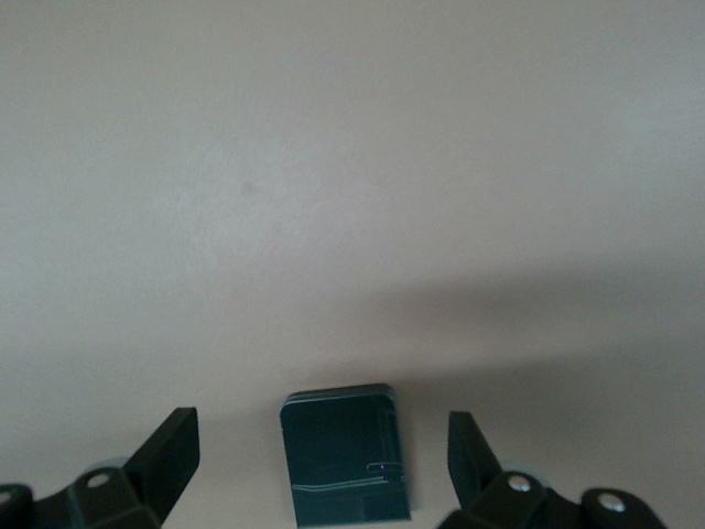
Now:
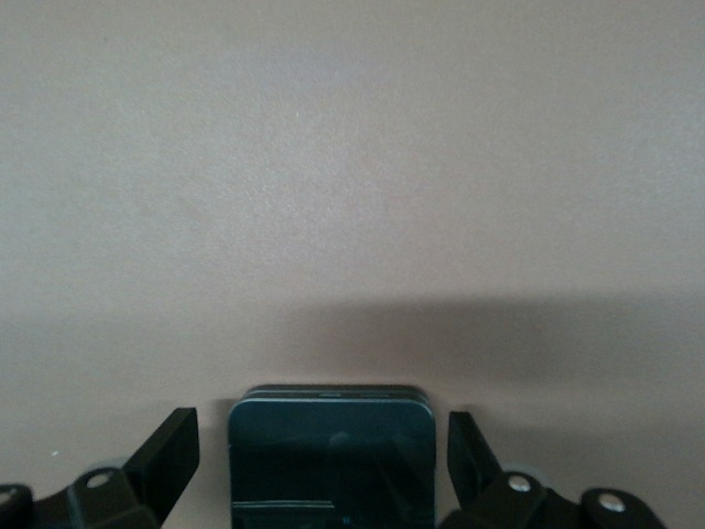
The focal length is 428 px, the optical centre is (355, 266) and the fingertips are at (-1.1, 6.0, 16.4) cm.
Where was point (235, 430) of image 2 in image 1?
[286, 427]
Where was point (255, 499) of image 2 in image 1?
[311, 484]
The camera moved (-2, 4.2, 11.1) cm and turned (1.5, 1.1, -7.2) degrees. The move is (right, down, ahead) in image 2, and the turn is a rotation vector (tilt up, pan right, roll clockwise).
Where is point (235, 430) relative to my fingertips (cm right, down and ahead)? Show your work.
Same point in image 1: (286, 427)
Lens distortion: small, but there's too little parallax to triangulate reliably
Estimated depth ≈ 14.6 cm
Right of the camera = (x - centre x) * depth / focal length = (235 - 355) * 14.6 / 428 = -4.1 cm
Down from the camera = (y - centre y) * depth / focal length = (430 - 266) * 14.6 / 428 = 5.6 cm
Offset = (right, down, depth) - fingertips = (-4.1, 5.6, 14.6) - (-1.1, 6.0, 16.4) = (-3.0, -0.4, -1.8) cm
Between the fingers? maybe
